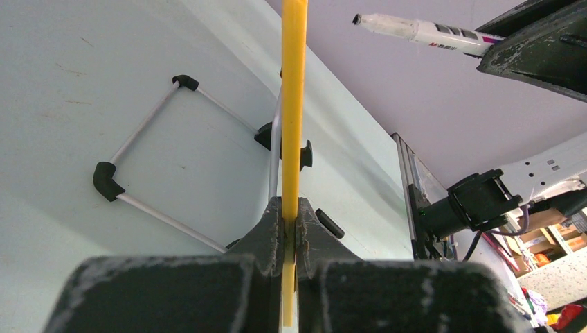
Question: how far away is point (x=156, y=160) from the camera in this shot
Answer in a sentence.
Answer: Point (x=156, y=160) sits about 22.8 cm away.

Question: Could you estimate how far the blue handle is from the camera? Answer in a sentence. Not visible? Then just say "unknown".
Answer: unknown

Question: Can you tell how far the marker is from the camera? Answer in a sentence. Not visible? Then just say "unknown".
Answer: Its depth is about 14.4 cm.

